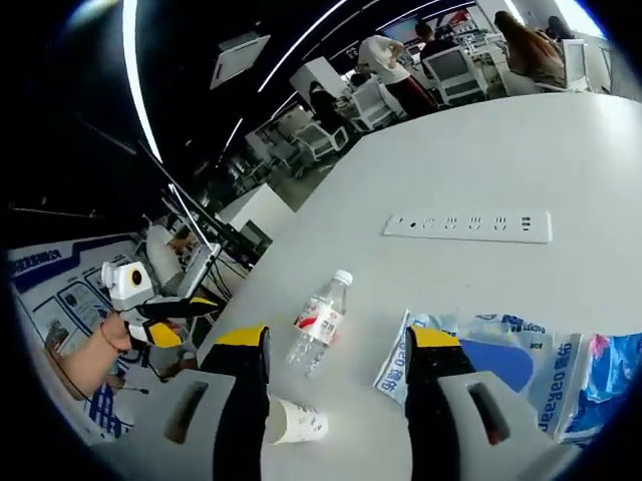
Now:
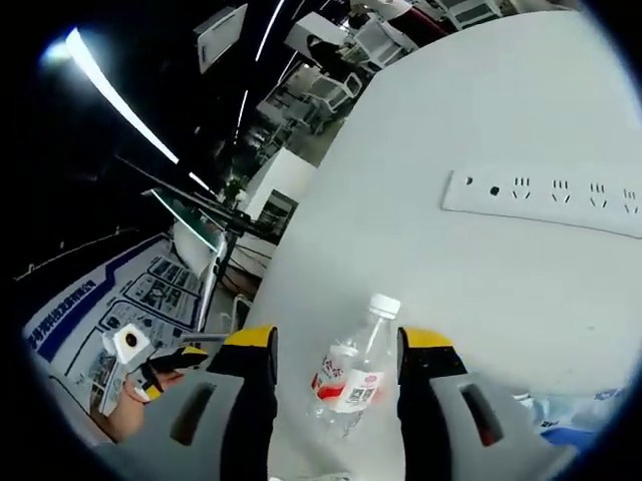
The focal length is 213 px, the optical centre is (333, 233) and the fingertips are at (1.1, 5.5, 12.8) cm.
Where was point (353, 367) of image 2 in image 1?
[324, 304]
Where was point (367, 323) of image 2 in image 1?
[333, 284]
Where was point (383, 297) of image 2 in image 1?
[343, 271]
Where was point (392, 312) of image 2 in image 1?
[348, 281]
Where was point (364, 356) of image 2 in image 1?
[330, 299]
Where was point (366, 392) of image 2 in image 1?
[330, 326]
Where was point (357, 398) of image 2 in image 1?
[324, 328]
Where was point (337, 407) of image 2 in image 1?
[311, 332]
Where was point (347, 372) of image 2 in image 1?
[319, 308]
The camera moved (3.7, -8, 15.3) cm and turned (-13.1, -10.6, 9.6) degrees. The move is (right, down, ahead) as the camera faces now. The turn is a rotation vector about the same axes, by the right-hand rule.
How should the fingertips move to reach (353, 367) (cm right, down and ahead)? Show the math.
Same point in image 1: (324, 304)
Lens distortion: too large to triangulate
Depth by eye ≈ 14.9 cm
Right of the camera ≈ 1.7 cm
Down from the camera ≈ 11.1 cm
From the fingertips = (right, down, depth) − fingertips = (1.7, 11.1, 14.9) − (1.1, 5.5, 12.8) = (0.6, 5.6, 2.1) cm
Between the fingers? no
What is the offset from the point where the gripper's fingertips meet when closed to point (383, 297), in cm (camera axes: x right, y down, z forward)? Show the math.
Same point in image 1: (343, 271)
Lens distortion: small
Without the rotation = (343, 271) rotated by (13.1, 10.6, -9.6) degrees = (385, 217)
Disparity in y = 217 − 297 = -80 px
Pixels from centre = 217 − 233 = -16 px
Depth = (focal length × move down − pixels from centre × move ahead) / disparity = (213 × (-8) − (-16) × 15.3) / (-80) = (-1704 − (-244.8)) / (-80) = -1459.2 / (-80) = 18.2 cm
Right of the camera ≈ 4.5 cm
Down from the camera ≈ 5.8 cm
From the fingertips = (right, down, depth) − fingertips = (4.5, 5.8, 18.2) − (1.1, 5.5, 12.8) = (3.4, 0.3, 5.4) cm
Between the fingers? no
